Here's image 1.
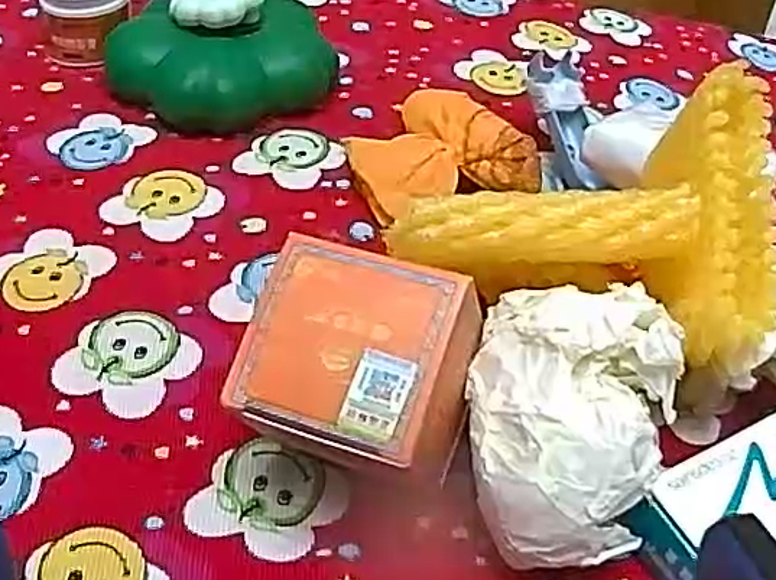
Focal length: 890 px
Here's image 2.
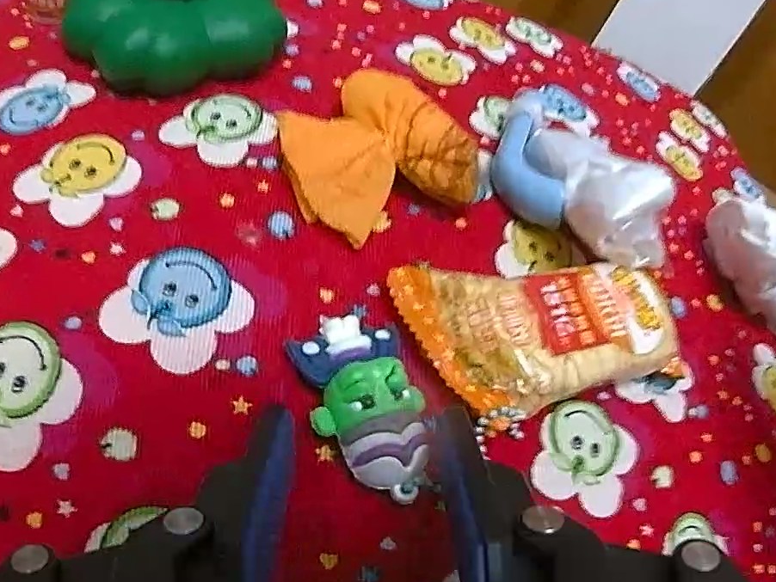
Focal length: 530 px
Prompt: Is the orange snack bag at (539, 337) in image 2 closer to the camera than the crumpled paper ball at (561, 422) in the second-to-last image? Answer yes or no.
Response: Yes

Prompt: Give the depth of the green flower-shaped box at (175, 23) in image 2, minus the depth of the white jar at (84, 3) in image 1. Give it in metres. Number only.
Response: -0.178

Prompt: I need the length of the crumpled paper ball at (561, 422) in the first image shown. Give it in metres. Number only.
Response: 0.065

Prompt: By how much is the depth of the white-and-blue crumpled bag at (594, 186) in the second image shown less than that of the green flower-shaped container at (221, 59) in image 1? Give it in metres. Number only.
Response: 0.176

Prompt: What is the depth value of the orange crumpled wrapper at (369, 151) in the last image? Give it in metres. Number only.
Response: 0.164

